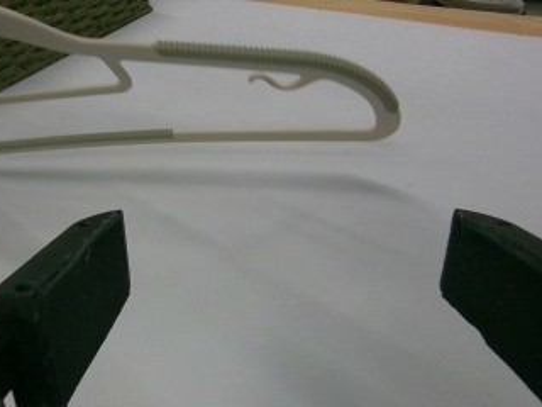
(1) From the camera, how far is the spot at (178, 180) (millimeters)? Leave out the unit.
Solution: 251
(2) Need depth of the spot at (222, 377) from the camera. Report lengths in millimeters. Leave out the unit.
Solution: 160
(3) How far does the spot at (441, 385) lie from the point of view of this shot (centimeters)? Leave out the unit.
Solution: 15.0
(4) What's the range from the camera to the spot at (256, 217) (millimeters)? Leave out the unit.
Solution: 221
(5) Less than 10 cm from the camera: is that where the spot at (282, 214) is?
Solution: No
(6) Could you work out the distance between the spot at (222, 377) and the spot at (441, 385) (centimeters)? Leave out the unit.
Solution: 9.0
